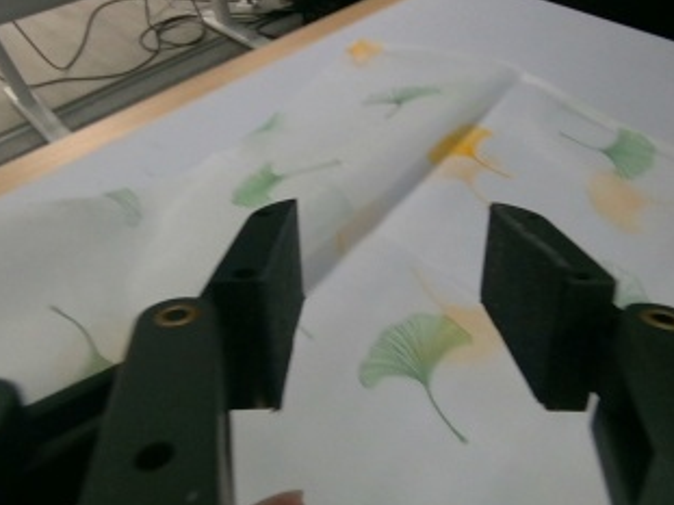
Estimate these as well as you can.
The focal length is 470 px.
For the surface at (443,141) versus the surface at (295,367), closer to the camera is the surface at (295,367).
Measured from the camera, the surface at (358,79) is 0.381 m away.
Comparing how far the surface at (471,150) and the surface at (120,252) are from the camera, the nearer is the surface at (120,252).
